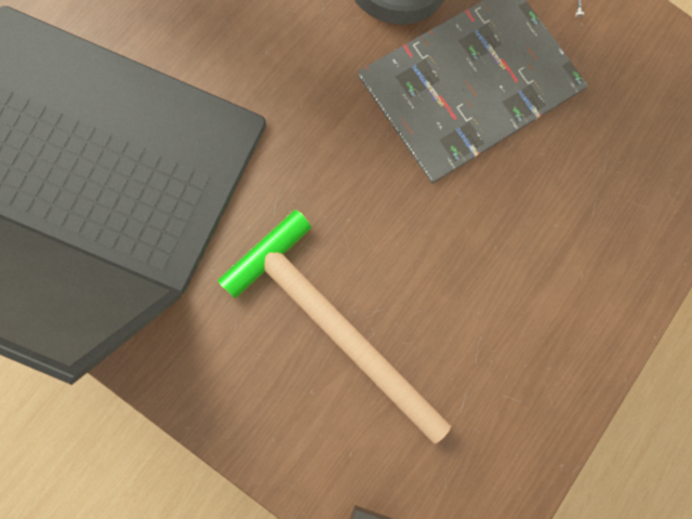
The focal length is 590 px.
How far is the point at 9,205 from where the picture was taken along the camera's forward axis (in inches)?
24.81

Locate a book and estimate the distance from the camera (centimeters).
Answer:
[471, 83], 68.7 centimeters

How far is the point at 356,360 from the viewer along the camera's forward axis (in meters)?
0.612

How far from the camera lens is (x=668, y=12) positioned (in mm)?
732

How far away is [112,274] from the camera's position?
23.63 inches

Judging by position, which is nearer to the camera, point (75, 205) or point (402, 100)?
point (75, 205)

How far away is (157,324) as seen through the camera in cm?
62.7

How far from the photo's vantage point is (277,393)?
621mm

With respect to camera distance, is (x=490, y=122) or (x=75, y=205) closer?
(x=75, y=205)

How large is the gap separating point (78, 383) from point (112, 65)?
0.813 m

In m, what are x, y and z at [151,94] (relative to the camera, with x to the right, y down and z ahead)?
(-0.212, -0.180, 0.661)

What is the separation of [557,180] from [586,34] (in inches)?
7.69

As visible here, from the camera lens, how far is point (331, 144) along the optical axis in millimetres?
675

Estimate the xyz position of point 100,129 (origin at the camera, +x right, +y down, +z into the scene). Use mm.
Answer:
(-263, -140, 651)

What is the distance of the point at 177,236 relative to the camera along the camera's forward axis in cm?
63.3

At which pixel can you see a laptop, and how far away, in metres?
[66,195], 0.635 metres

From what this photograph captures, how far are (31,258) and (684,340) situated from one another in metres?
1.341

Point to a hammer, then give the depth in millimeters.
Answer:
[329, 319], 612 millimeters

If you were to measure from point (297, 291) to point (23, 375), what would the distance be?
0.910 meters
